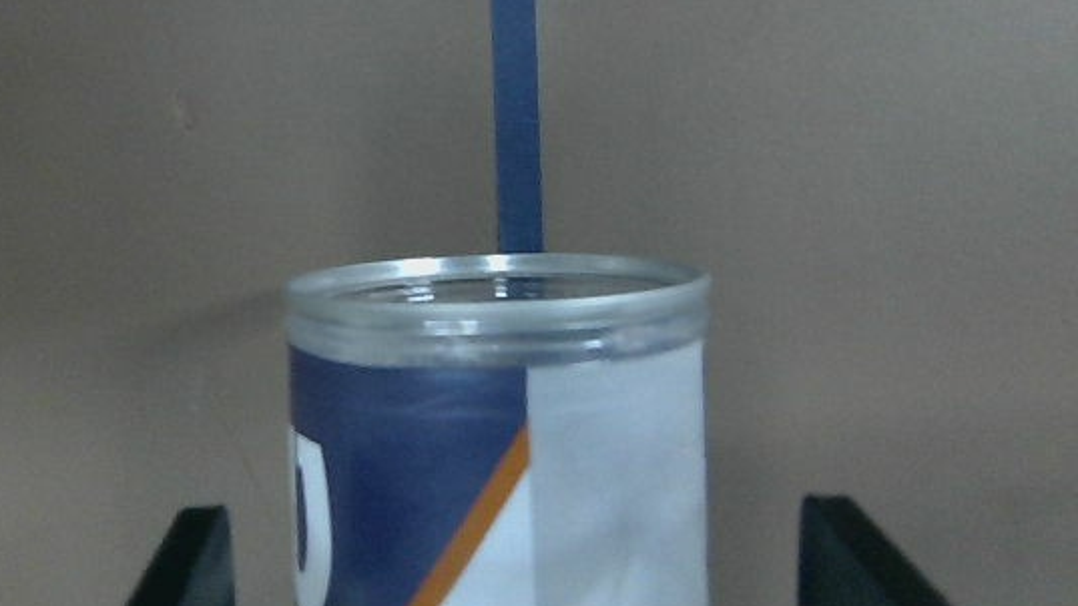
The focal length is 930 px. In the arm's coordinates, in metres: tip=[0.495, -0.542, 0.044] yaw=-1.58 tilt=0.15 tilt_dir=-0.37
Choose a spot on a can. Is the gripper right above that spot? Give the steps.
Can: pixel (496, 440)
Going straight down, the gripper lands at: (509, 523)
Gap right in the picture ≈ -0.002 m
Gap up in the picture ≈ 0.014 m
Picture right, in the arm's axes = (cos(yaw), sin(yaw)) = (cos(-1.58), sin(-1.58)) = (-0.009, -1.000)
Picture up, in the arm's axes = (-sin(yaw), cos(yaw)) = (1.000, -0.009)
Move = gap right · picture right + gap up · picture up = -0.002 · (-0.009, -1.000) + 0.014 · (1.000, -0.009) = (0.014, 0.002) m
Target = tip + move = (0.495, -0.542) + (0.014, 0.002) = (0.509, -0.540) m
Length of the move = √(0.014² + 0.002²) = 0.014 m
Lined up (within 0.02 m)? 0.014 < 0.02, so yes
